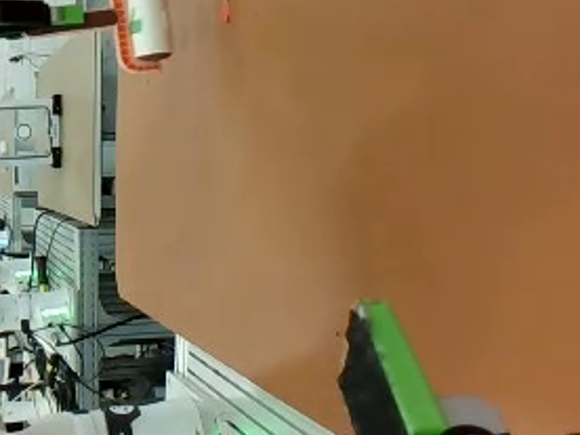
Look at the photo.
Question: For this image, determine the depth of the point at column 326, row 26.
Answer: 0.667 m

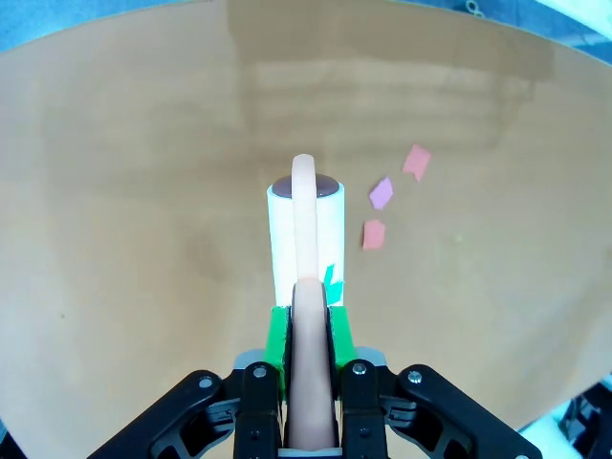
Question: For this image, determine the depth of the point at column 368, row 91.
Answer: 0.265 m

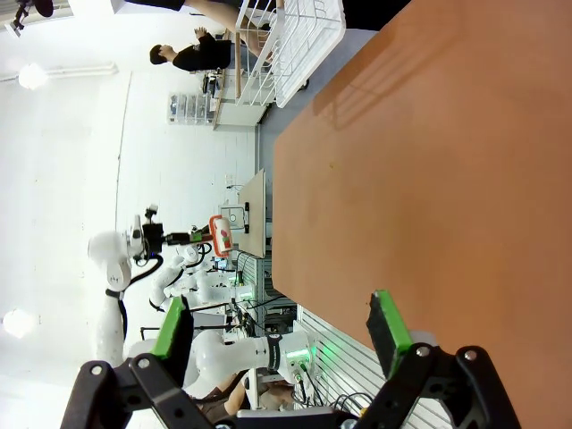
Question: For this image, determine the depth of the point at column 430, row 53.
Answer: 0.419 m

